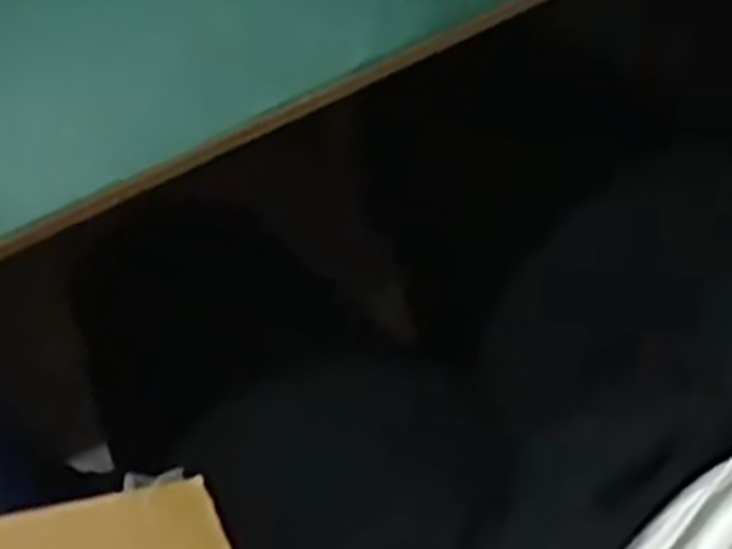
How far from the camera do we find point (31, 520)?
1.169 feet

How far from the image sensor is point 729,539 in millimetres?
417

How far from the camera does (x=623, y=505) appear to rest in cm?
44.6

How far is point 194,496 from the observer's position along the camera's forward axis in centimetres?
41.5

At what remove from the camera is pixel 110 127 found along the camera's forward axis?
1.946ft
